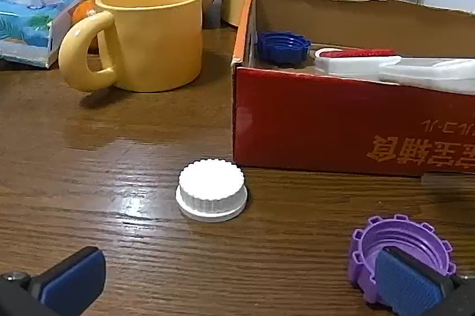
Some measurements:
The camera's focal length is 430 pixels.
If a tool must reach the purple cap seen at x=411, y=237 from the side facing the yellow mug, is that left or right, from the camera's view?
Left.
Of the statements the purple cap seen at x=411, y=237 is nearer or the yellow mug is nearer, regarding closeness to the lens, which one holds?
The purple cap is nearer.
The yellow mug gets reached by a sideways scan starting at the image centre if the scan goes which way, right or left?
Left.
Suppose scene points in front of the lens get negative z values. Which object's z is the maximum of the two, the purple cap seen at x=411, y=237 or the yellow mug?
The purple cap.
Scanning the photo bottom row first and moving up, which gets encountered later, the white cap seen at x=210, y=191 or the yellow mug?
The yellow mug.
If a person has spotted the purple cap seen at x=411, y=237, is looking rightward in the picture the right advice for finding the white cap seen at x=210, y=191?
No.
